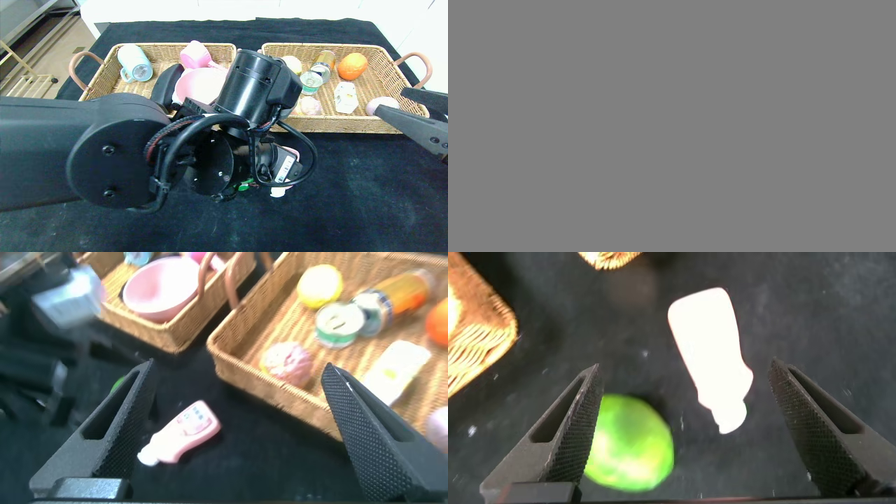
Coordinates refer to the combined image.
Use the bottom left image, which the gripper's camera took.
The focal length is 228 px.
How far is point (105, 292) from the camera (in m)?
0.59
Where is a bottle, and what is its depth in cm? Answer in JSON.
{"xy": [180, 432], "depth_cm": 30.9}
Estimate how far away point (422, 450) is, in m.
0.07
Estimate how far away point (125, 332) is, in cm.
49.0
